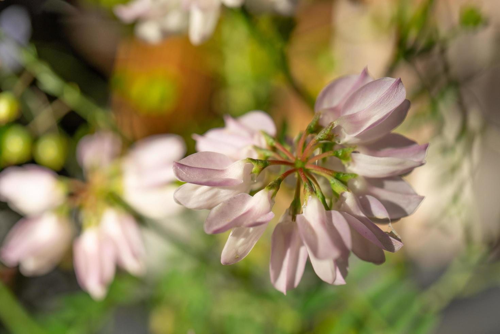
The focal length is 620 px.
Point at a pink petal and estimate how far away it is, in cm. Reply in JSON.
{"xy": [211, 169], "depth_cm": 8.1}
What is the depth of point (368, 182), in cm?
8.7
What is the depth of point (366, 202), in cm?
8.4
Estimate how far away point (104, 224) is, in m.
0.127
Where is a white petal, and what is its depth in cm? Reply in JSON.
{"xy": [241, 243], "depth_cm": 8.2}
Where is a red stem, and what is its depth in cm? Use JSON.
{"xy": [320, 169], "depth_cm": 8.6}
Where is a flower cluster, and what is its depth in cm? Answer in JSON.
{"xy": [323, 175], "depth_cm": 8.6}
